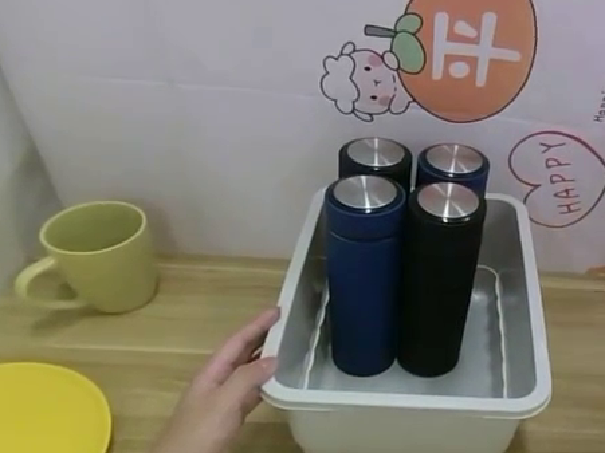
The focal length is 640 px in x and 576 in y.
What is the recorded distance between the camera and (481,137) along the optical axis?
629 mm

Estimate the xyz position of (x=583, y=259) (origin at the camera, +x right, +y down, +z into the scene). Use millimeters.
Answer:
(340, 44, 730)

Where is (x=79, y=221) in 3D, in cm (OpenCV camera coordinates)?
(-20.2, -0.4, 67.6)

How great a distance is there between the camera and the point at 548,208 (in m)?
0.67

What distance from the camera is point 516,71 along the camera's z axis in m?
0.57

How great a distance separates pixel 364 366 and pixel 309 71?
31.5 cm

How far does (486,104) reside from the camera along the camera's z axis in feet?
1.97

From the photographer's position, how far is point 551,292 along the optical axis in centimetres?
68.2

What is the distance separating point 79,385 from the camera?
58.1cm

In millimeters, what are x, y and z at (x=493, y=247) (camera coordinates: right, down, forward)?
(212, 25, 697)

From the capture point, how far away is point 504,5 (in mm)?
535

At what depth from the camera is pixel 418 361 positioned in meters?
0.62

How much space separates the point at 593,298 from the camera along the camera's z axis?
26.42 inches
